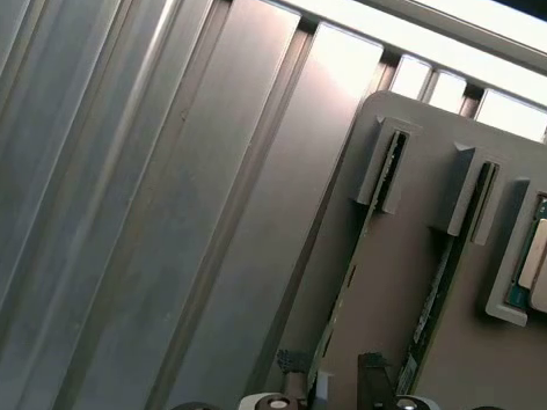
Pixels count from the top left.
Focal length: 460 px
How far does the holder at (401,287) sit from pixel (330,244)? -> 3.5 centimeters
From where this photo was taken, how far away is pixel (37,390)? -> 21.8 centimeters
What depth would a depth sensor at the camera report for the holder at (401,287)? -> 19.3 centimeters
Work out how far pixel (330,244) is from the camera's viewpoint. -> 19.8 centimeters
What depth does the camera see pixel (41,168) at? -> 21.5 centimeters
Please report the distance between the lens and pixel (11,17). -> 21.3 centimeters
How much distance lies between pixel (248,167) and pixel (41,168), point to point? -> 9.5 centimeters
